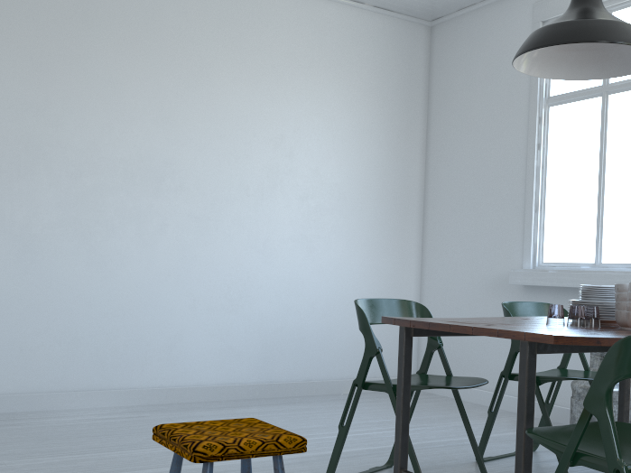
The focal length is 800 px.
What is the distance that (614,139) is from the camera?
608cm

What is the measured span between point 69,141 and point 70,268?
3.19 ft

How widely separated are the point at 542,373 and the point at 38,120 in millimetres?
4090

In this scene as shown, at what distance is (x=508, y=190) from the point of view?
695cm

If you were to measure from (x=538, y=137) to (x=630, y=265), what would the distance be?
1.44m

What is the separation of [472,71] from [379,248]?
1869 millimetres

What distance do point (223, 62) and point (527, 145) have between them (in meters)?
2.68

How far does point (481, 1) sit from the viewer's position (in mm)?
7395

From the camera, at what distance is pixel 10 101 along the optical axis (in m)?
6.07

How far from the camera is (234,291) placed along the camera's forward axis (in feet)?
22.8

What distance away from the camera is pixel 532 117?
675 centimetres

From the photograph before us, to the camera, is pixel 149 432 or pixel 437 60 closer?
pixel 149 432

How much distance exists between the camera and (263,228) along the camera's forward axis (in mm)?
7087

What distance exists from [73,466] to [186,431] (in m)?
2.00

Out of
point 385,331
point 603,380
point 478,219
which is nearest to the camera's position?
point 603,380

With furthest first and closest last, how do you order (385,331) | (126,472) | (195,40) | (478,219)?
(385,331) → (478,219) → (195,40) → (126,472)

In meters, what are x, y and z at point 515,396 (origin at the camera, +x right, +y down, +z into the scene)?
(1.71, 1.37, 6.71)

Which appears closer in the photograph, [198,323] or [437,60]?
[198,323]

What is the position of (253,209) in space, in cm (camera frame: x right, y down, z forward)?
(-54, -23, 704)

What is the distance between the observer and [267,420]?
5977 mm

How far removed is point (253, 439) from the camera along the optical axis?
2.64 meters

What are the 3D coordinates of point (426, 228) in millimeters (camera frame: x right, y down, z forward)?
(1105, -75, 7923)
